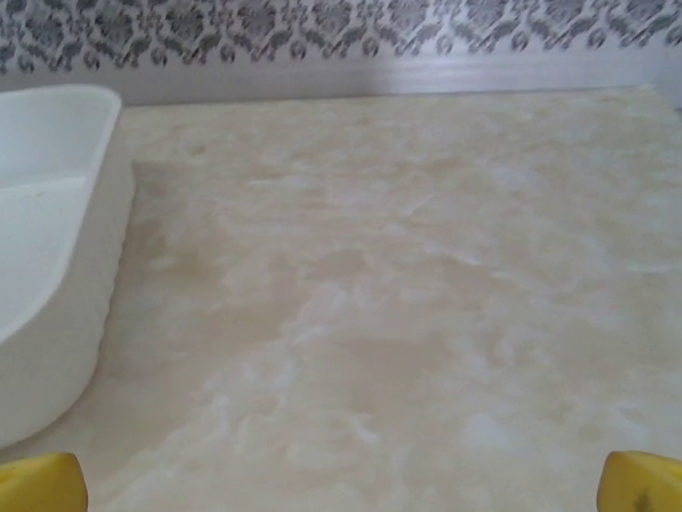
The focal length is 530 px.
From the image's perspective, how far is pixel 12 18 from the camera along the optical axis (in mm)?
434

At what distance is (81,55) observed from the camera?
450mm

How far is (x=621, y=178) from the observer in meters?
0.344

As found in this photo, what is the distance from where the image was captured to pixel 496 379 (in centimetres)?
23.0

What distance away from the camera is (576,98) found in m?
0.436

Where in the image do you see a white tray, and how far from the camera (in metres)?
[8,291], 0.288 metres

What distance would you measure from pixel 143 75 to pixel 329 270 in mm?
286

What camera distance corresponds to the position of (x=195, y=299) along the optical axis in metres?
0.280

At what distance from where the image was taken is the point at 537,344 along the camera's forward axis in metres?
0.244

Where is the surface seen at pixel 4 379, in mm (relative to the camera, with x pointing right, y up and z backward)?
(-119, -44, -182)

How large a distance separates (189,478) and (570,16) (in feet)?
1.375

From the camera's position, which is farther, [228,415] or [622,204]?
[622,204]

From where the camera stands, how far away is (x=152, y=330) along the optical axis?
0.265 meters

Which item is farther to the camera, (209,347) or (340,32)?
(340,32)

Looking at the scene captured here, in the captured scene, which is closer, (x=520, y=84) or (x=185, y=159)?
(x=185, y=159)

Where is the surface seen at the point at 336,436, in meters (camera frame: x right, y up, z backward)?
(-0.002, -0.075, -0.213)

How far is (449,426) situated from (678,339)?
120 millimetres

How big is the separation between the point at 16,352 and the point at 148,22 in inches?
13.24
